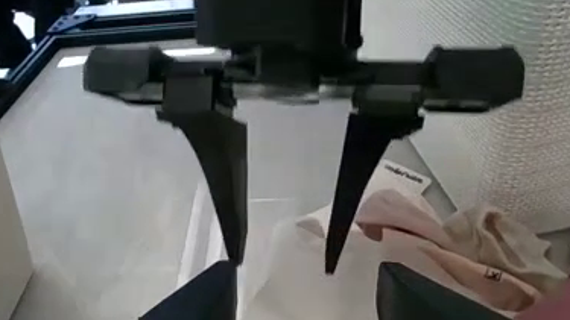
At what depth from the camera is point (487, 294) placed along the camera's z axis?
0.254 metres

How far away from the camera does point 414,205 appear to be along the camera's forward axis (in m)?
0.319

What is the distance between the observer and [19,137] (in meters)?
0.545

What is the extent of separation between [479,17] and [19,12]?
2.513 meters

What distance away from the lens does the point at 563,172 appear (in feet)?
1.051

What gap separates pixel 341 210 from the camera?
207 millimetres

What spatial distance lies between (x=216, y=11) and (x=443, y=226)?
0.221 meters

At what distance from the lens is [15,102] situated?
0.612 metres

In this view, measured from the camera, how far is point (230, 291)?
0.296ft

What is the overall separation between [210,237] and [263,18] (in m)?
0.268

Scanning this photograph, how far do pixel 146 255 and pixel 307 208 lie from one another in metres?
0.139

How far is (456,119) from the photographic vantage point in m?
0.351

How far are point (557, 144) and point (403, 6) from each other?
0.534 ft

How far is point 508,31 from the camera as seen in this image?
10.54 inches

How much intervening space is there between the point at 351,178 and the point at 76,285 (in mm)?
261

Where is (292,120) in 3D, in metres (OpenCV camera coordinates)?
(0.007, -0.041, 0.530)

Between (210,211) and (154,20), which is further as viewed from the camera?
(154,20)

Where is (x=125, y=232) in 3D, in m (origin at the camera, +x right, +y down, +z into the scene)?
(-0.137, 0.062, 0.409)

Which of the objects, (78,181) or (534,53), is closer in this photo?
(534,53)

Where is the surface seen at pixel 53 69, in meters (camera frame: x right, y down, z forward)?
(-0.325, -0.128, 0.681)

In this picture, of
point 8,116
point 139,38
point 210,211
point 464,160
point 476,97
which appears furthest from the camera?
point 139,38

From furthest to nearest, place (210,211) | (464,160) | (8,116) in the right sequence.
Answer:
(8,116) → (210,211) → (464,160)
